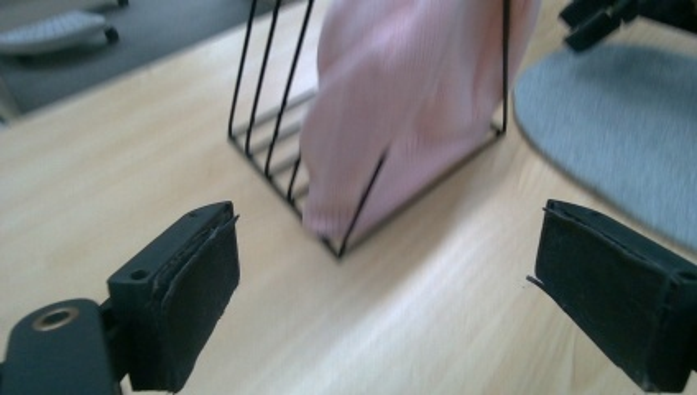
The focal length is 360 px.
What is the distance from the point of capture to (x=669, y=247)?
0.246m

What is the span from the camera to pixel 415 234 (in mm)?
256

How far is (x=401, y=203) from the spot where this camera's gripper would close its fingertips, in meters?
0.162

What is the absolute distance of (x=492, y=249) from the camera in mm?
248

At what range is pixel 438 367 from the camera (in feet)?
0.668

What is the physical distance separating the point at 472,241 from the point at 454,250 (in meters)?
0.016

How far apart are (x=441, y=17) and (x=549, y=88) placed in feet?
0.837

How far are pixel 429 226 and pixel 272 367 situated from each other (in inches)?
5.53

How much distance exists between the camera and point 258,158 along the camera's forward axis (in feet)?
0.999

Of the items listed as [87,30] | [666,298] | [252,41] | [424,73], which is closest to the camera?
[666,298]

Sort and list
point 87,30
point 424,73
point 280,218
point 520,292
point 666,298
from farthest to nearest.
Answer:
point 87,30, point 280,218, point 520,292, point 424,73, point 666,298

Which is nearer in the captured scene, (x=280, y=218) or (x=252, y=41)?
(x=280, y=218)

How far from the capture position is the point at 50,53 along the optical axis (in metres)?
1.463

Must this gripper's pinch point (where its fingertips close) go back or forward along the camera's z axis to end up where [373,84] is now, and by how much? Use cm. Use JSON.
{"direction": "forward", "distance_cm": 4.8}

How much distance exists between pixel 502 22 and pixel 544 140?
0.129m

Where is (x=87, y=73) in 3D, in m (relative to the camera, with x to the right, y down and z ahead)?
(-1.021, -0.486, 1.382)

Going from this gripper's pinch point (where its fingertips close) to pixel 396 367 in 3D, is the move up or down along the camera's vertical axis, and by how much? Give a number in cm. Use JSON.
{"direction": "down", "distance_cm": 9.0}

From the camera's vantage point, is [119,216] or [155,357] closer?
[155,357]

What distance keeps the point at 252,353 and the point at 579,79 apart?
0.389 meters

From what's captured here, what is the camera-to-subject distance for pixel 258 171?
0.967 ft

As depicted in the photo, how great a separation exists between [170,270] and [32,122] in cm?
39.0

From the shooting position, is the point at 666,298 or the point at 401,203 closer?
the point at 666,298

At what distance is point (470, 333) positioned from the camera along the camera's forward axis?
0.705ft

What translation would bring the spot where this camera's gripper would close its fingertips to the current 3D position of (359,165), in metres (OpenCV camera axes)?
(-0.004, -0.025, 0.085)

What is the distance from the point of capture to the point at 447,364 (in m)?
0.205

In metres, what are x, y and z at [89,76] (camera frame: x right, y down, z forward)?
(-1.004, -0.468, 1.368)

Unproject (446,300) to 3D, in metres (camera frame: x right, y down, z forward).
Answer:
(0.062, 0.065, 0.227)
